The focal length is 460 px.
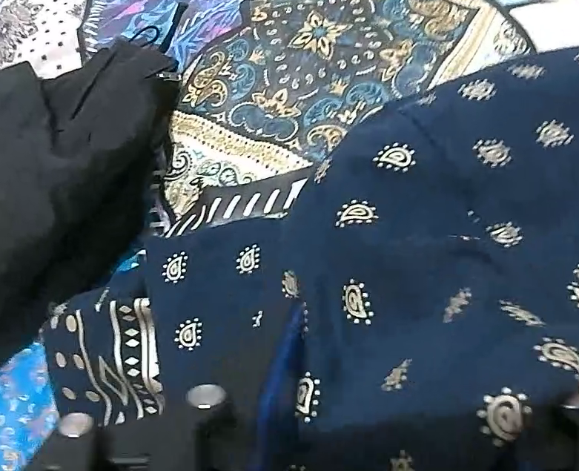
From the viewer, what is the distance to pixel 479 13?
0.815 ft

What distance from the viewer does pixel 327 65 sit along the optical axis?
0.253 metres

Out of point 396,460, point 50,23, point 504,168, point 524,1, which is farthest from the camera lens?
point 50,23

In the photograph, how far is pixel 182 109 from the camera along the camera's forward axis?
28.1 cm

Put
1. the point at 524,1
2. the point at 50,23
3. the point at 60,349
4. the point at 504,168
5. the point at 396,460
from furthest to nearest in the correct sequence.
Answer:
1. the point at 50,23
2. the point at 524,1
3. the point at 60,349
4. the point at 504,168
5. the point at 396,460

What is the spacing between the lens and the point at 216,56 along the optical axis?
0.284 m

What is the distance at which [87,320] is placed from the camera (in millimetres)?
187

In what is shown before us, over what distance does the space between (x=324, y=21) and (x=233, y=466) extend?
0.259 m

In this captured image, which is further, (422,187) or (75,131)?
(75,131)

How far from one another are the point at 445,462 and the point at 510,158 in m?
0.089

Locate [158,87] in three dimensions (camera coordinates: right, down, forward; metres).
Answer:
(-0.084, -0.088, 0.263)

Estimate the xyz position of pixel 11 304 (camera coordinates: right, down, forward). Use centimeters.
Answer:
(-18.3, 4.7, 25.3)

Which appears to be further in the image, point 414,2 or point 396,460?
point 414,2

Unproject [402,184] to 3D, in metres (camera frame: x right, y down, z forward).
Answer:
(0.032, -0.015, 0.127)

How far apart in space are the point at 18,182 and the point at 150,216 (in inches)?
3.49

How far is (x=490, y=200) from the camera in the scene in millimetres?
123

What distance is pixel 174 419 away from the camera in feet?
0.250

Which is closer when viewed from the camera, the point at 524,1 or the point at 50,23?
the point at 524,1

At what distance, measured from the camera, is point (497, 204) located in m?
0.122

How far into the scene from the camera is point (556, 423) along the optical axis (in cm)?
7.1

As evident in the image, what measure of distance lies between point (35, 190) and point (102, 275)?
2.54 inches

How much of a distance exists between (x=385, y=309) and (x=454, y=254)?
0.078 feet

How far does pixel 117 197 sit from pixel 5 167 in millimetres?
101
